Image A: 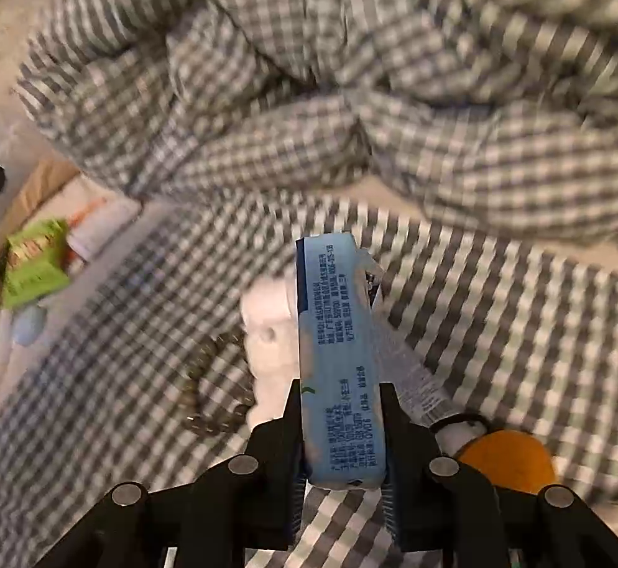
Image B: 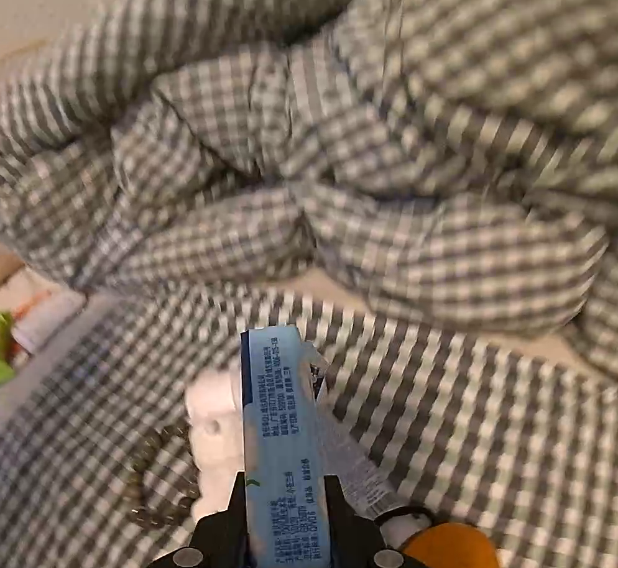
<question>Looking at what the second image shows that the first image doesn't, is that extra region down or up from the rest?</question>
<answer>up</answer>
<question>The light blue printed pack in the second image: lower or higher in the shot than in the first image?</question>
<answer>lower</answer>
